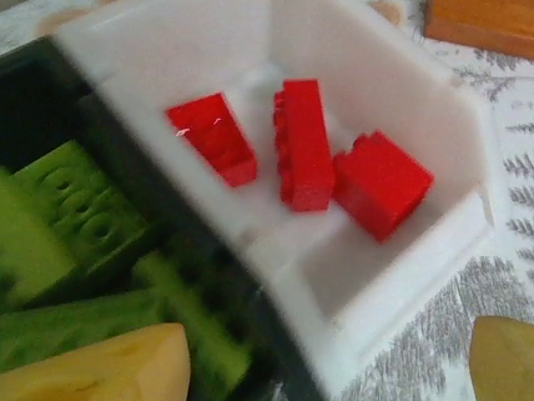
The gripper lines up with the lime green lego at x=9, y=341 by moving to the left.
Toward the lime green lego at x=9, y=341, the smooth-faced red lego at x=203, y=121 must move in the image in this vertical direction: down.
In the image, the sideways direction away from the smooth-faced red lego at x=203, y=121 for the gripper is right.
